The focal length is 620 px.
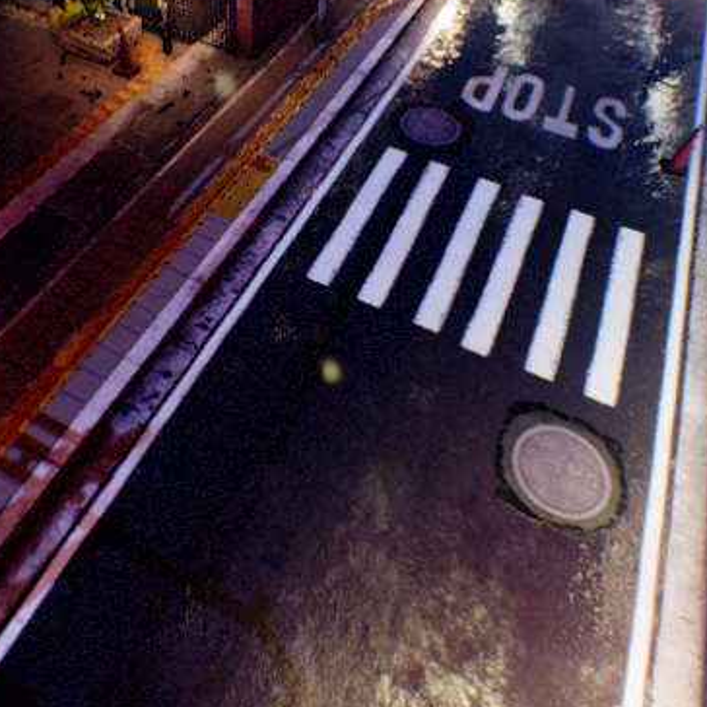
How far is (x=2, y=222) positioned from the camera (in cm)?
767

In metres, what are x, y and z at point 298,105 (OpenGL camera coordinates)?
(-0.96, 4.27, -10.07)

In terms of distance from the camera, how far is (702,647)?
6701 millimetres

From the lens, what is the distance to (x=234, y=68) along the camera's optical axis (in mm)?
10286

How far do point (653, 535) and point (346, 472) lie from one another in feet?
10.5

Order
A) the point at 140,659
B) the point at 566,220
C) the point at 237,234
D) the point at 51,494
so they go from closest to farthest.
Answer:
1. the point at 140,659
2. the point at 51,494
3. the point at 237,234
4. the point at 566,220

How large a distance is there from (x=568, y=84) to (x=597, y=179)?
271 cm

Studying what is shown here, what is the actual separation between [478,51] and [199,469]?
984 cm

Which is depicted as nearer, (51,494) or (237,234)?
(51,494)

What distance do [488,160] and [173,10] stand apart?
665 cm

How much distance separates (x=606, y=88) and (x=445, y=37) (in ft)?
10.6

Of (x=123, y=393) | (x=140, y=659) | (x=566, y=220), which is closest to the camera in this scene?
(x=140, y=659)

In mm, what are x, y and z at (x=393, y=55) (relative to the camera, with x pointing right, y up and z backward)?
(778, 5885, -11560)

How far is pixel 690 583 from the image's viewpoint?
7.01 metres

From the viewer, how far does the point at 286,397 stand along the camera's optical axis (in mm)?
7447

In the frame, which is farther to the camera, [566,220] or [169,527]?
[566,220]

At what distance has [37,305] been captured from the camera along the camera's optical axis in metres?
7.37

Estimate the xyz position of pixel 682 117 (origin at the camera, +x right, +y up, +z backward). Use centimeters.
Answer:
(592, 436, -1143)

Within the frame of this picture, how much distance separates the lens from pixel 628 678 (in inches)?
255

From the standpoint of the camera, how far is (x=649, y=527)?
727 cm

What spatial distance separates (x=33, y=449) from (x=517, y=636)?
16.7 ft

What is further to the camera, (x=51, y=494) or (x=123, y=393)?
(x=123, y=393)

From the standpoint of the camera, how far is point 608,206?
989cm
